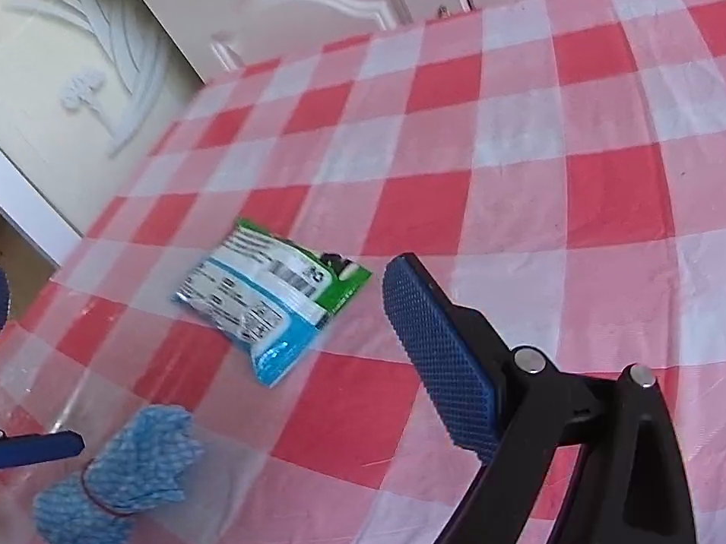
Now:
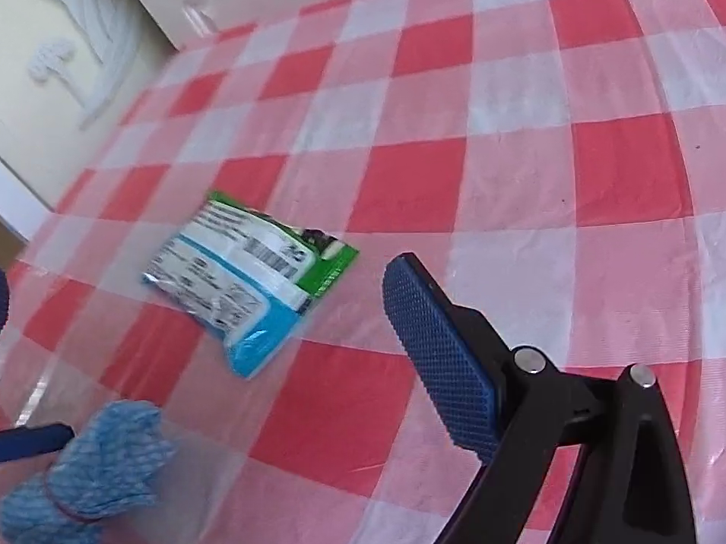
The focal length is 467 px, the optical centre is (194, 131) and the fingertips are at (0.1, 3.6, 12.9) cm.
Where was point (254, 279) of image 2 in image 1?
[278, 297]
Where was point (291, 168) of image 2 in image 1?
[312, 197]
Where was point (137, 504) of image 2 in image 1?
[167, 500]
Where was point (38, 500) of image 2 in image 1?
[74, 495]
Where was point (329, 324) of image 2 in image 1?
[344, 337]
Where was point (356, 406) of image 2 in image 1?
[367, 409]
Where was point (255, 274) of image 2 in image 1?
[278, 293]
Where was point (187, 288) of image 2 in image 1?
[216, 305]
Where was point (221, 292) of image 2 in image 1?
[248, 308]
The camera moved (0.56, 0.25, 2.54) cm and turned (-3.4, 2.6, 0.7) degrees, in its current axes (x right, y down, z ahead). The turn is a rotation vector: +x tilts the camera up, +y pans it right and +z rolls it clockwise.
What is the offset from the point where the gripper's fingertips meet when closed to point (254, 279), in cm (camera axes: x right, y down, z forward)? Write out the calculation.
Match in image 1: (278, 297)
Lens distortion: too large to triangulate
Estimated depth ≈ 20.5 cm
Right of the camera ≈ 2.7 cm
Down from the camera ≈ 6.8 cm
Offset = (right, down, depth) − fingertips = (2.7, 6.8, 20.5) − (0.1, 3.6, 12.9) = (2.6, 3.2, 7.6) cm
Is that point where the fingertips would close? no
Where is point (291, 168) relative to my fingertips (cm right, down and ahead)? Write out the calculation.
Match in image 1: (312, 197)
Lens distortion: small
Without the rotation = (312, 197) rotated by (3.4, -2.6, -0.7) degrees = (290, 167)
Shift in x = 290 − 291 = -1 px, too small to triangulate
Estimated depth ≈ 27.5 cm
Right of the camera = (x − centre x) × depth ÷ focal length = (291 − 194) × 27.5 ÷ 467 = 5.7 cm
Down from the camera = (y − centre y) × depth ÷ focal length = (168 − 131) × 27.5 ÷ 467 = 2.2 cm
Offset = (right, down, depth) − fingertips = (5.7, 2.2, 27.5) − (0.1, 3.6, 12.9) = (5.6, -1.4, 14.6) cm
Is that point where the fingertips would close? no
